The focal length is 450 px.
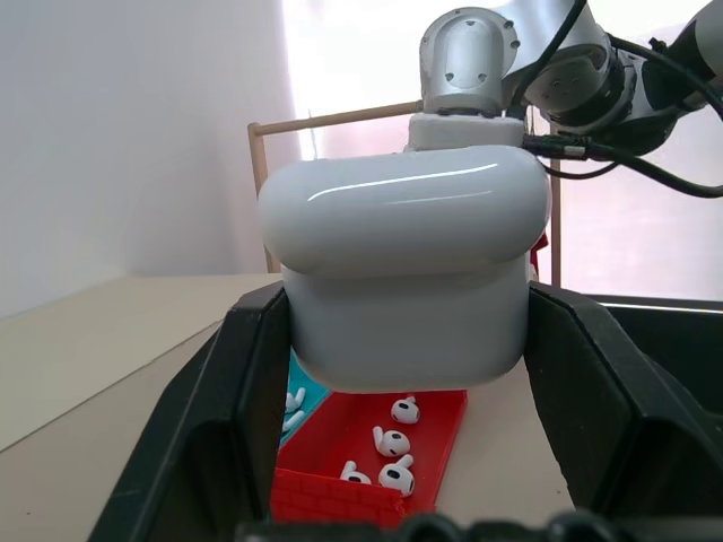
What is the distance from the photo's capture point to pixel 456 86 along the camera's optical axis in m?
0.24

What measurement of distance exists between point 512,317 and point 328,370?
3.8cm

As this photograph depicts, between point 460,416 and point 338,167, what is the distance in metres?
0.24

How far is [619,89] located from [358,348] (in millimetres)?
297

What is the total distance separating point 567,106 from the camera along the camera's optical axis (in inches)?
11.57

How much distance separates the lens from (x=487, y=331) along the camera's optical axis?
8.5 cm

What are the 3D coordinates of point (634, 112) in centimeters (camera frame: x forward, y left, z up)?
(30.5, -18.8, 11.1)

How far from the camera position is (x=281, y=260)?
82 mm

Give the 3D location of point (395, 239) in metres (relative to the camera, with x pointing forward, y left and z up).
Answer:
(0.076, -0.006, 0.005)

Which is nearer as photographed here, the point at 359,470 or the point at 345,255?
the point at 345,255

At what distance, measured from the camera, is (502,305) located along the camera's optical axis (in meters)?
0.08

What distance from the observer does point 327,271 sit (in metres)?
0.08

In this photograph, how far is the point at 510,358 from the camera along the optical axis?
0.09 metres

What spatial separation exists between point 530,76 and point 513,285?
0.712ft

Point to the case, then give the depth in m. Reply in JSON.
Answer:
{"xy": [407, 272], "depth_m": 0.080}

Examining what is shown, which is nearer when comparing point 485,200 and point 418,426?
point 485,200

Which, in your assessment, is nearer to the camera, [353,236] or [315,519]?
[353,236]

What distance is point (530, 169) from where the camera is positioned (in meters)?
0.07
